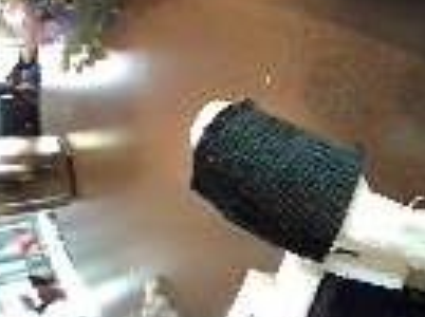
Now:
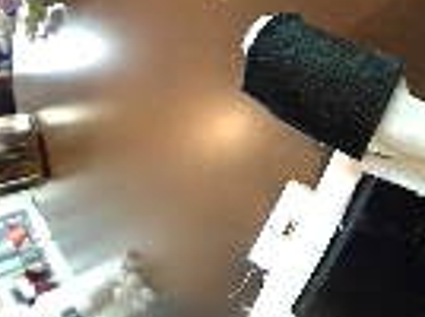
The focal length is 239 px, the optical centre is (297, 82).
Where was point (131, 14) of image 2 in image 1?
[171, 67]
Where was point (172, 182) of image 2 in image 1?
[206, 218]
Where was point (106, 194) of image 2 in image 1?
[135, 220]
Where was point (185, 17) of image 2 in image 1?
[225, 81]
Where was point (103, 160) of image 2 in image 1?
[135, 190]
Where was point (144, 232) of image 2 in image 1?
[172, 258]
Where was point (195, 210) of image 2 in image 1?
[225, 244]
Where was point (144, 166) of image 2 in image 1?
[179, 202]
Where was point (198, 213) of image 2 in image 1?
[228, 247]
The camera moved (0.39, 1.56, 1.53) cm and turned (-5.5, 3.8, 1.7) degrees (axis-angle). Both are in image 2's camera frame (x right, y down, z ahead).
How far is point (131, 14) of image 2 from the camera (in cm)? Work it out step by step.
Match in image 1: (171, 67)
Lens distortion: too large to triangulate
Estimated depth ≈ 9.8 cm
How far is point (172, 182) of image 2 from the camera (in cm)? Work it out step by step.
Match in image 1: (206, 218)
Lens distortion: too large to triangulate
Estimated depth ≈ 9.2 cm
